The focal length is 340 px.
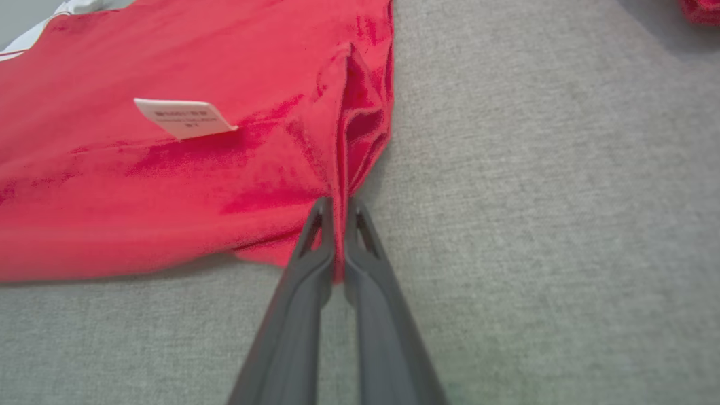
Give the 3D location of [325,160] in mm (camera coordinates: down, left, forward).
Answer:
(-15, 12, 114)

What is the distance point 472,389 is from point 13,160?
248mm

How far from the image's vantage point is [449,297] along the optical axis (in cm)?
10.6

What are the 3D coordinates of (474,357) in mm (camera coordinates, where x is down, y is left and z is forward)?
(45, -33, 100)

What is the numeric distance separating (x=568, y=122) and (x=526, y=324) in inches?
2.89

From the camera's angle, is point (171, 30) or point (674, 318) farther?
point (171, 30)

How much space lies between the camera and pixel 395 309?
0.067m

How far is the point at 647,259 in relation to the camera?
0.100 m

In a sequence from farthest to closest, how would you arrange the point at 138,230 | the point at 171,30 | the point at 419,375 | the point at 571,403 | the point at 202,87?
the point at 171,30
the point at 202,87
the point at 138,230
the point at 571,403
the point at 419,375

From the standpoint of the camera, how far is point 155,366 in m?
0.115

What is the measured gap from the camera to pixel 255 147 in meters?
0.138

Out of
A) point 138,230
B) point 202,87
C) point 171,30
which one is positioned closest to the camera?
point 138,230

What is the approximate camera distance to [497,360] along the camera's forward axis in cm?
9.8

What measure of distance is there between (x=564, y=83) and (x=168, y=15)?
24.7cm

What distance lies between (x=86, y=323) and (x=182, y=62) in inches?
5.57

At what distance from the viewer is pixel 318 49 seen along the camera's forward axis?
0.162 meters

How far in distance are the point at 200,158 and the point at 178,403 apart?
0.094 m

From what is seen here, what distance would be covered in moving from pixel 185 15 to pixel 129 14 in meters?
0.066

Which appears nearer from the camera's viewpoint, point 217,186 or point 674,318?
point 674,318

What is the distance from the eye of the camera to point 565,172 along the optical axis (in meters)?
0.115

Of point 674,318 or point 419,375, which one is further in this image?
point 674,318

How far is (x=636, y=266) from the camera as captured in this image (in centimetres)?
10.0

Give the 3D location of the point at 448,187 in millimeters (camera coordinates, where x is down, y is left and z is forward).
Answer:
(-6, -31, 120)
